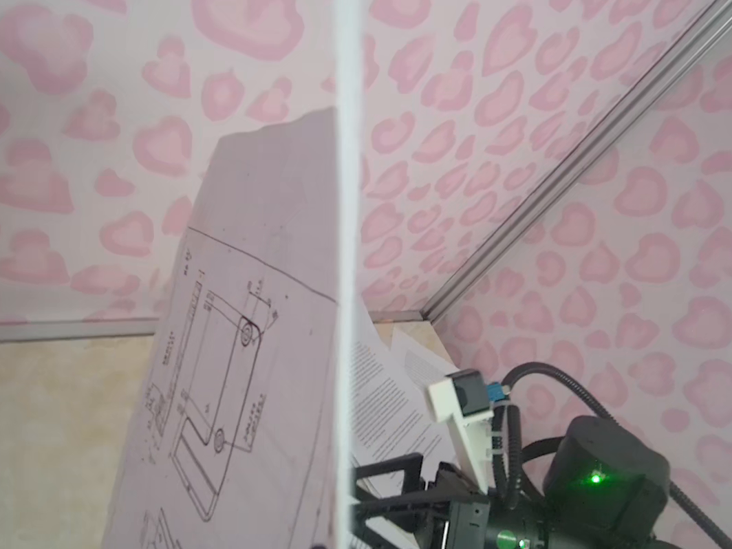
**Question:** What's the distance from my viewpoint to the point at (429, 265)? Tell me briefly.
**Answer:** Estimated at 87.0 centimetres.

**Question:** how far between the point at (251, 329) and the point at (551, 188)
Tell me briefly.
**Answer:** Approximately 79.5 centimetres.

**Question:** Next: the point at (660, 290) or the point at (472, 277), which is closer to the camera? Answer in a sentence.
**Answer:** That would be the point at (660, 290).

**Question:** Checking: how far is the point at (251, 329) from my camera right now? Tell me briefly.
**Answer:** Estimated at 13.0 centimetres.

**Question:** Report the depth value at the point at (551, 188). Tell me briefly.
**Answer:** 83.0 centimetres or so.

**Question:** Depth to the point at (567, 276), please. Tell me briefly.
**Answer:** Estimated at 82.6 centimetres.

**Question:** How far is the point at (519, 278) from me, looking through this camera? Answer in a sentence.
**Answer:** That's 88.9 centimetres.

